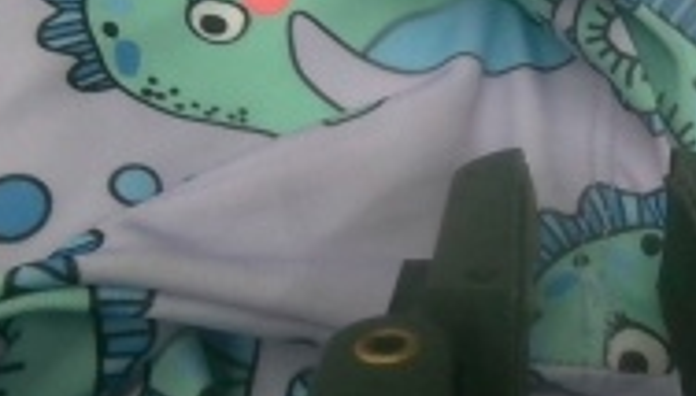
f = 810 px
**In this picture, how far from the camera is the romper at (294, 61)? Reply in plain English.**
0.105 metres from the camera.

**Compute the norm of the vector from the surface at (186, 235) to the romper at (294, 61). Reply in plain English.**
It comes to 0.028 metres.

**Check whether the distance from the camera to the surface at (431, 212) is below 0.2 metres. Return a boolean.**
true

